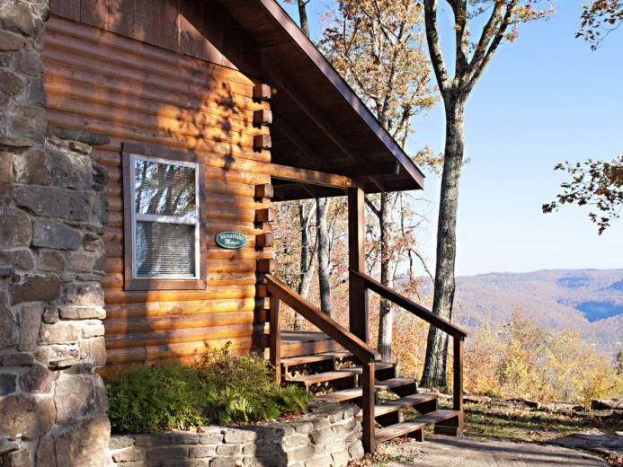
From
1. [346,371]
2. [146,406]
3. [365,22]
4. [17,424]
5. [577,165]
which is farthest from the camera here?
[365,22]

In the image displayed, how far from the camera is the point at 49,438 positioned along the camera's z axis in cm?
534

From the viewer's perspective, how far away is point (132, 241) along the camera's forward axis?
7459mm

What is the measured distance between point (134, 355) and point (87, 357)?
1622 millimetres

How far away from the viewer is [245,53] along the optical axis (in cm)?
898

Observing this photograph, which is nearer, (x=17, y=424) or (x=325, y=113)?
(x=17, y=424)

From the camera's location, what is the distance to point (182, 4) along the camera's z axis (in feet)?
27.0

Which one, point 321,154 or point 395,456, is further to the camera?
point 321,154

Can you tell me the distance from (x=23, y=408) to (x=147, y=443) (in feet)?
4.71

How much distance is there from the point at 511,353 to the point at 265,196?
1462 inches

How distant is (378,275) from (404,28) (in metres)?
18.0

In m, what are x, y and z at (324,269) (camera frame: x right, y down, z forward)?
(0.45, 1.23, 21.48)

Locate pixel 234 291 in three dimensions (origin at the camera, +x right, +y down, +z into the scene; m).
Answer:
(-1.05, 0.79, 8.59)

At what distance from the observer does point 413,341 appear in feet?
133

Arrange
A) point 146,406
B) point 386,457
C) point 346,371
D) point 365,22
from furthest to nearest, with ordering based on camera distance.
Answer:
point 365,22 > point 346,371 > point 386,457 > point 146,406

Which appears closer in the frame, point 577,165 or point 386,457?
point 386,457

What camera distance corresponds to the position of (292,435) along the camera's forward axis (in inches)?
277

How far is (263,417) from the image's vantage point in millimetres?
7246

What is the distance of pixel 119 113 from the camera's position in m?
7.48

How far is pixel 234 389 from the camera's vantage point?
730 cm

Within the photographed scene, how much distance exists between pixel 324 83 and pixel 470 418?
670cm

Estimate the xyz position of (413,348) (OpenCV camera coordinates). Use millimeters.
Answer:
(6487, 7325, 40705)

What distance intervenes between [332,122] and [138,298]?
4.42 meters
